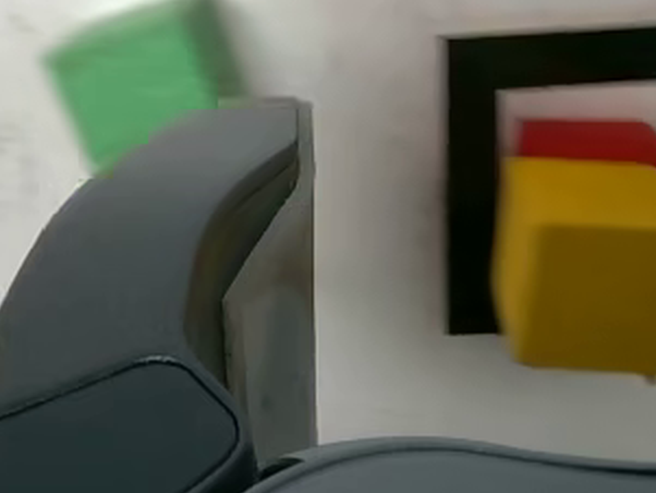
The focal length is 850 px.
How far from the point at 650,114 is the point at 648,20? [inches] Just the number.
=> 1.1
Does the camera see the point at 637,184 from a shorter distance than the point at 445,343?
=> yes
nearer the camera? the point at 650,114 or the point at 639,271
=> point at 639,271
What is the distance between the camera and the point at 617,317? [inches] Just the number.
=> 8.7
